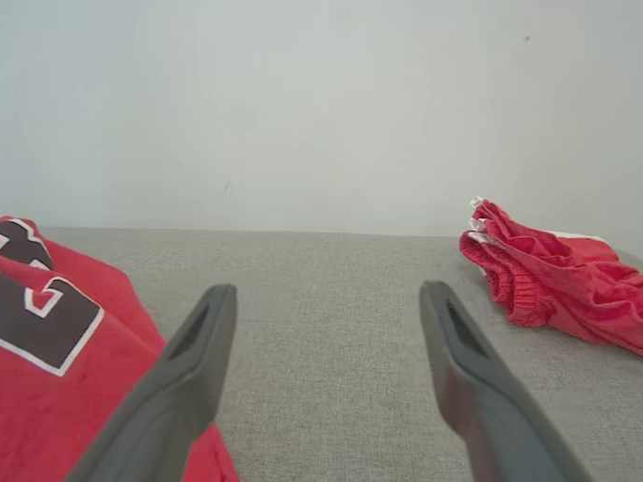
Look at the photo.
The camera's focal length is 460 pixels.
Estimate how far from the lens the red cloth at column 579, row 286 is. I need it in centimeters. 29.0
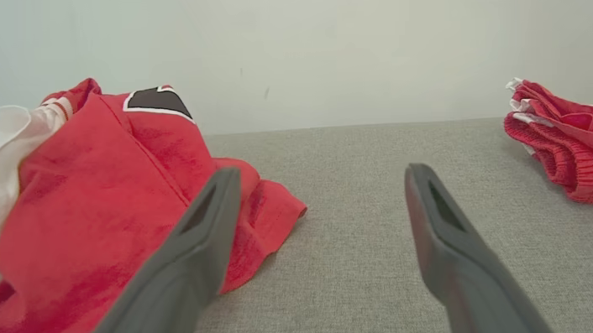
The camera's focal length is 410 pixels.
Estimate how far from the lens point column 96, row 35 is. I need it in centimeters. 63.6
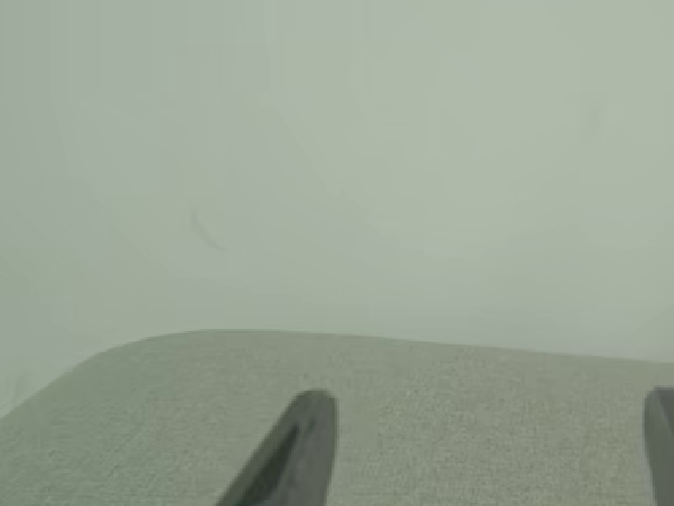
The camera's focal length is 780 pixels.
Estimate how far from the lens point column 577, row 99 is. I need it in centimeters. 60.1
